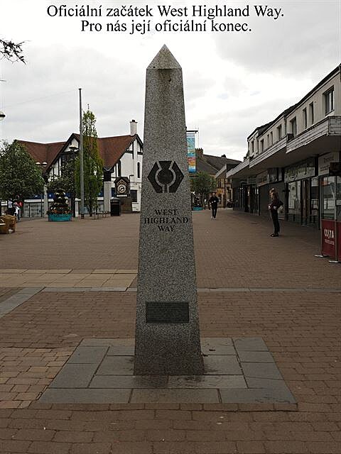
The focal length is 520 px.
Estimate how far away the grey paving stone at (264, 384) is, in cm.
444.5
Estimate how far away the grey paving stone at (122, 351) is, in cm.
535.5
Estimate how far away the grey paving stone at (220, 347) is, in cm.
547.3
